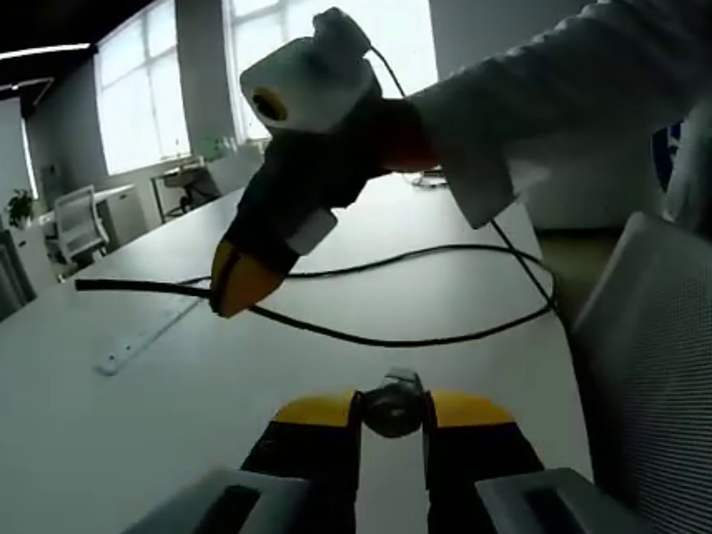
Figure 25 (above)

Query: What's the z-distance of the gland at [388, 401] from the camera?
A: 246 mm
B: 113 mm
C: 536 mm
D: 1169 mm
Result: B
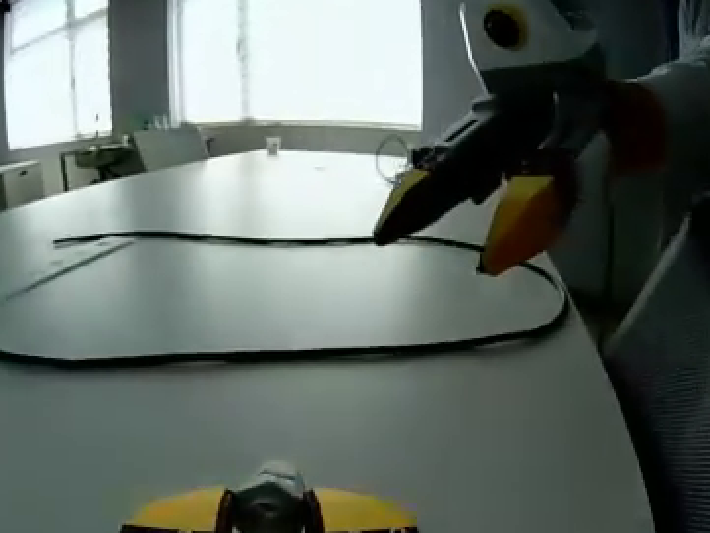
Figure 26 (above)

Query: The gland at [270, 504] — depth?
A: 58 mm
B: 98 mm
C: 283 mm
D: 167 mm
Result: B
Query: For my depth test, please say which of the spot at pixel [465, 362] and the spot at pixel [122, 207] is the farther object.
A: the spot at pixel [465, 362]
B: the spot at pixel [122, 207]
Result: B
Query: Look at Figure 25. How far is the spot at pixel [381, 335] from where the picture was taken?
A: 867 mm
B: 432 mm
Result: B
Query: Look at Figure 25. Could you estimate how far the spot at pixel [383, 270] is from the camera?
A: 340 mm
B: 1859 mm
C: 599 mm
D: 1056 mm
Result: C
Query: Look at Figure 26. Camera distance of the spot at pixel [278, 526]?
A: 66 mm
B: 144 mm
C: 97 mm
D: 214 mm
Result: C
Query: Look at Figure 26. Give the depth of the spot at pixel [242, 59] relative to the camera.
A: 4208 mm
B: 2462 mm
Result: B
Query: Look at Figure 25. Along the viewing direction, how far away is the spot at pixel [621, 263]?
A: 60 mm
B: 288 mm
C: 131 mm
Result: B
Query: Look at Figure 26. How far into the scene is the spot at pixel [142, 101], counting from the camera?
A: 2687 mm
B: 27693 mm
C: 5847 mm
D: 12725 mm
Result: A
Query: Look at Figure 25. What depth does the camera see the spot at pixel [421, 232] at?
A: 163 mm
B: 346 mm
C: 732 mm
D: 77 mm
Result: C
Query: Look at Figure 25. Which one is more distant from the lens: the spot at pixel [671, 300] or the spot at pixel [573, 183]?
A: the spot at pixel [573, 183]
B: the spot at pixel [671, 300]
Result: A
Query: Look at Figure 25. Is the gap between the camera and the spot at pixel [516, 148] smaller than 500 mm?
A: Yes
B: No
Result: A
